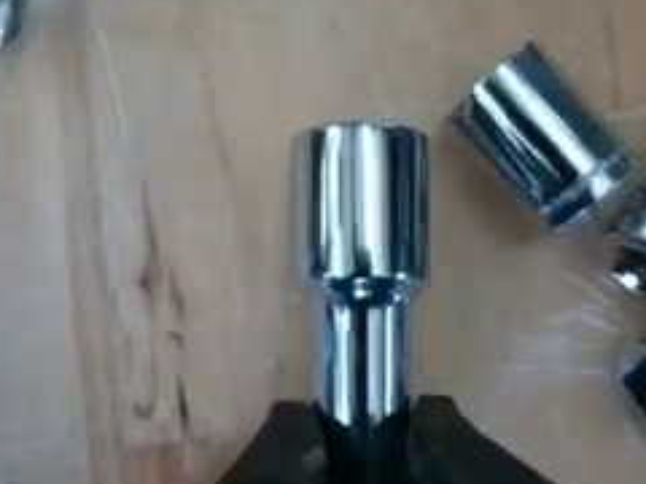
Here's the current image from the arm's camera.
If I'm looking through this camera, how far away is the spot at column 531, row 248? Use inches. 4.7 in
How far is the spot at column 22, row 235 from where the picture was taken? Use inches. 4.3 in
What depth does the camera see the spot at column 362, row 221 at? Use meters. 0.101 m
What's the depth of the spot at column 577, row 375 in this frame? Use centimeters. 11.7 cm
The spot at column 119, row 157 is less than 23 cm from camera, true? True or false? true
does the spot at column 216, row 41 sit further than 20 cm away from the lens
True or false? false
